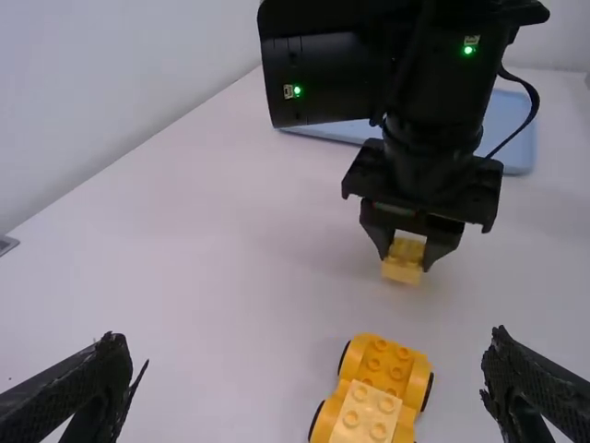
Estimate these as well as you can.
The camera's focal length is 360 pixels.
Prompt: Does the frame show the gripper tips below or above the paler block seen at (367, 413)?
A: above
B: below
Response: A

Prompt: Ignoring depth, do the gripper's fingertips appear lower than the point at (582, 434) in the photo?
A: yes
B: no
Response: B

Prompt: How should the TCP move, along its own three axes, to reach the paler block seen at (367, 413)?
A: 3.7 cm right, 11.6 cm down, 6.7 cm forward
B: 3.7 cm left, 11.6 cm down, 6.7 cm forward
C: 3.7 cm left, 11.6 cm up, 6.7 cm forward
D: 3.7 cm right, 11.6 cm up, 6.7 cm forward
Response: A

